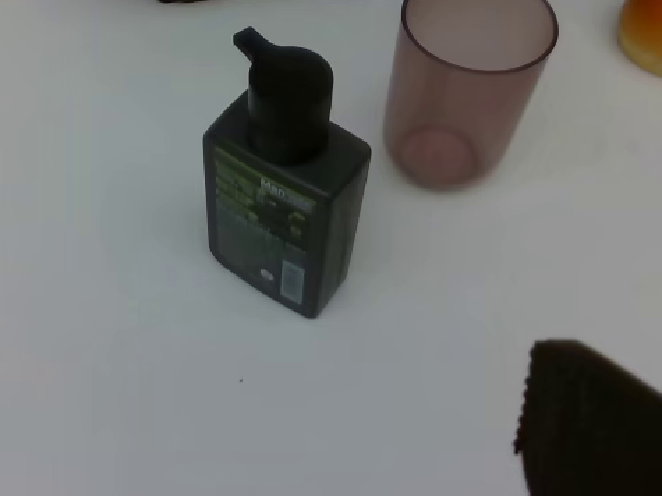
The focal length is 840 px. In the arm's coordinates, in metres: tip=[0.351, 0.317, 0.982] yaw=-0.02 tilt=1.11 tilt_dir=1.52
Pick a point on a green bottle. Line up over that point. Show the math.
Green bottle: at (283, 197)
Going straight down, the gripper lands: below the picture
Gap right in the picture ≈ 0.030 m
Gap up in the picture ≈ 0.149 m
Picture right, in the arm's axes = (cos(yaw), sin(yaw)) = (cos(-0.02), sin(-0.02)) = (1.000, -0.020)
Picture up, in the arm's axes = (-sin(yaw), cos(yaw)) = (0.020, 1.000)
Move = gap right × picture right + gap up × picture up = 0.030 × (1.000, -0.020) + 0.149 × (0.020, 1.000) = (0.033, 0.148) m
Goal = tip + move = (0.351, 0.317) + (0.033, 0.148) = (0.384, 0.465) m
Length of the move = √(0.033² + 0.148²) = 0.152 m
Already lined up (within 0.02 m)? 0.152 ≥ 0.02, so no
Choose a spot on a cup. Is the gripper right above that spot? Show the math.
Cup: at (467, 78)
Going straight down, the gripper lands: below the picture
Gap right in the picture ≈ 0.111 m
Gap up in the picture ≈ 0.205 m
Picture right, in the arm's axes = (cos(yaw), sin(yaw)) = (cos(-0.02), sin(-0.02)) = (1.000, -0.020)
Picture up, in the arm's axes = (-sin(yaw), cos(yaw)) = (0.020, 1.000)
Move = gap right × picture right + gap up × picture up = 0.111 × (1.000, -0.020) + 0.205 × (0.020, 1.000) = (0.115, 0.203) m
Goal = tip + move = (0.351, 0.317) + (0.115, 0.203) = (0.466, 0.520) m
Length of the move = √(0.115² + 0.203²) = 0.233 m
Lined up (within 0.02 m)? 0.233 ≥ 0.02, so no
